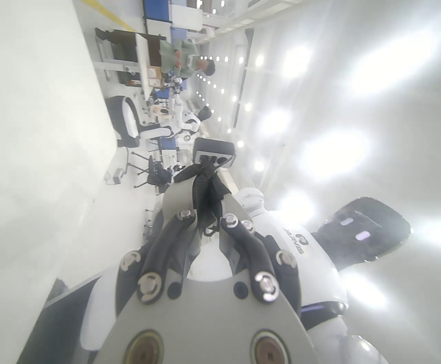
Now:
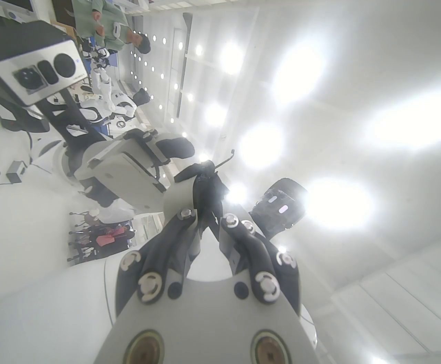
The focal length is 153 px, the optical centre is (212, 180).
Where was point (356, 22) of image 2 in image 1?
out of view
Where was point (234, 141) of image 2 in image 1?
[296, 149]
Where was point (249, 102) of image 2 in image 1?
[316, 105]
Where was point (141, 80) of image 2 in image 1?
[204, 98]
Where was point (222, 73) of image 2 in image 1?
[284, 78]
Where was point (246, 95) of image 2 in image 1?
[313, 97]
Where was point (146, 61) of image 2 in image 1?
[209, 80]
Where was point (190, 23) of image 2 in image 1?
[251, 37]
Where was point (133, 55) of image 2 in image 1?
[199, 77]
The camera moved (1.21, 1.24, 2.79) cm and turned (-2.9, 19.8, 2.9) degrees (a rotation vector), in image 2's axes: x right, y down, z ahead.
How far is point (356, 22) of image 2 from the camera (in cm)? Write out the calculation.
Match in image 1: out of view, so can't triangulate
Depth ≈ 194.8 cm
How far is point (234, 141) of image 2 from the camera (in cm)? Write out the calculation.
Match in image 1: (296, 149)
Lens distortion: small
With the camera's turn undone = (296, 149) rotated by (2.9, -19.8, -2.9) degrees = (235, 142)
Shift in x = 235 - 234 = 1 px, too small to triangulate
Depth ≈ 389.2 cm
